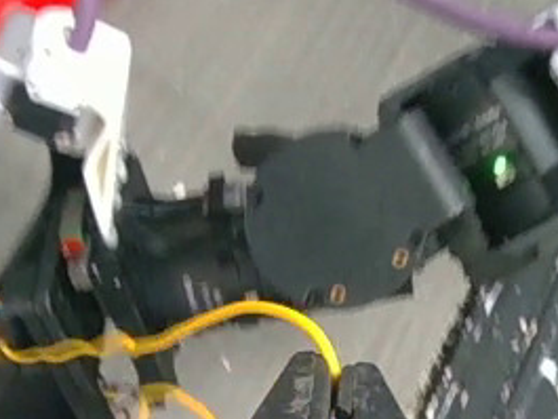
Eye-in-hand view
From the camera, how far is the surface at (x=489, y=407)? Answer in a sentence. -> The range from the camera to the surface at (x=489, y=407) is 58.3 cm.
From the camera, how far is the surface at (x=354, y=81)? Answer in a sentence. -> The range from the camera to the surface at (x=354, y=81) is 62.8 cm.
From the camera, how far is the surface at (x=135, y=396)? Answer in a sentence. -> The range from the camera to the surface at (x=135, y=396) is 36.6 cm.
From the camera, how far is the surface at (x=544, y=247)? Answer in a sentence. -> The range from the camera to the surface at (x=544, y=247) is 35.2 cm.
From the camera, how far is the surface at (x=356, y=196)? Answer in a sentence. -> The range from the camera to the surface at (x=356, y=196) is 28.3 cm.
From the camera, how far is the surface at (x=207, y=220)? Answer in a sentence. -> The range from the camera to the surface at (x=207, y=220) is 35.0 cm.
